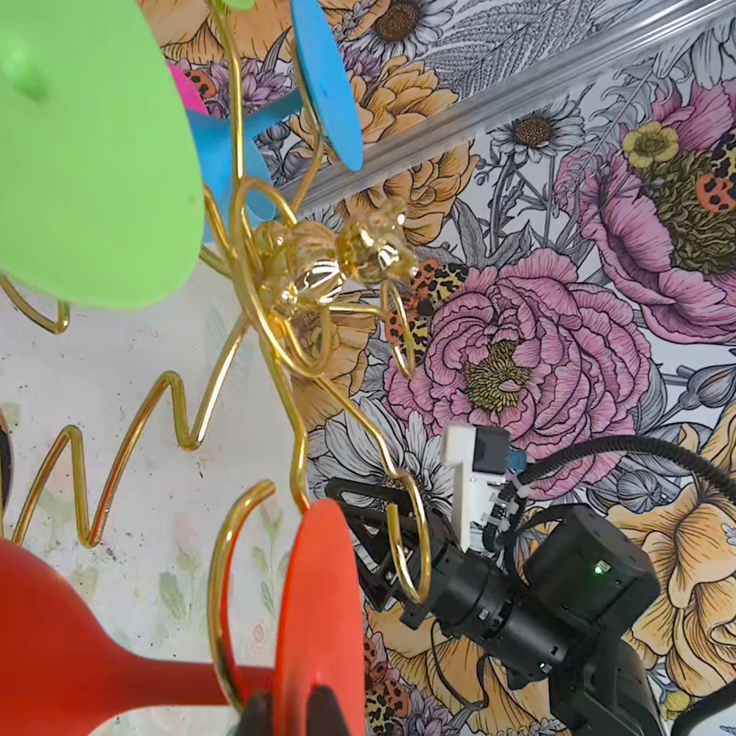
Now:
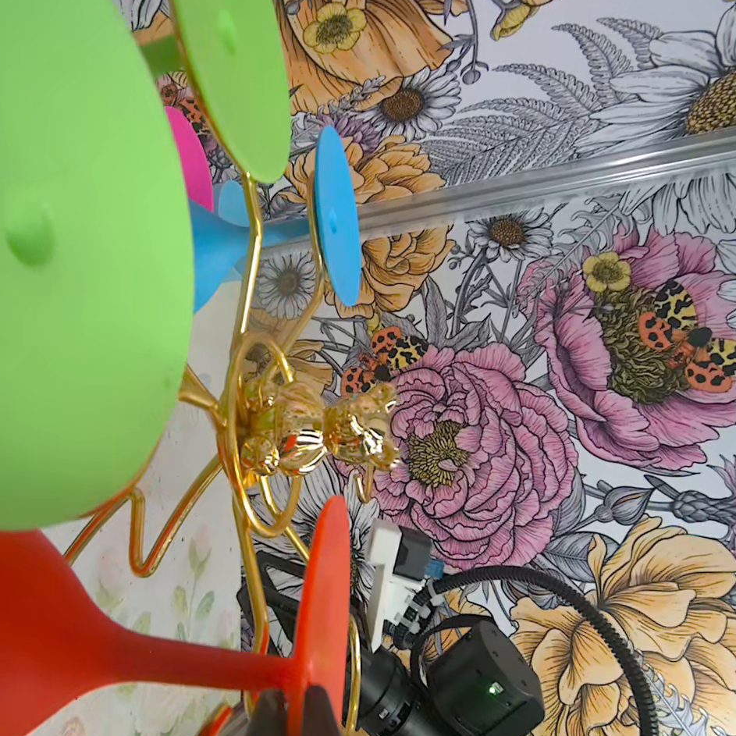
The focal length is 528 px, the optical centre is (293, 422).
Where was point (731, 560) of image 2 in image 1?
out of view
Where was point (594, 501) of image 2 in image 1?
[676, 389]
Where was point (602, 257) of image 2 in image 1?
[643, 130]
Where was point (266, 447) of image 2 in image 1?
[283, 283]
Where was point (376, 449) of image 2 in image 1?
[395, 260]
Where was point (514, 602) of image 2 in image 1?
[604, 511]
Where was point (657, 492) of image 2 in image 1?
out of view
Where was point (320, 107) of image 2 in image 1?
hidden
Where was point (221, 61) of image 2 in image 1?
out of view
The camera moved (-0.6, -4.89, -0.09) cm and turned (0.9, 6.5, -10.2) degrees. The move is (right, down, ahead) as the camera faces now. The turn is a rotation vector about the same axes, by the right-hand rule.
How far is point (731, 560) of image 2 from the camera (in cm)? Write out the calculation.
In image 1: out of view, so can't triangulate
Estimated depth ≈ 67.2 cm
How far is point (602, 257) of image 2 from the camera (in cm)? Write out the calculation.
In image 1: (643, 130)
Lens distortion: small, but non-square pixels can throw off triangulation
Estimated depth ≈ 76.6 cm
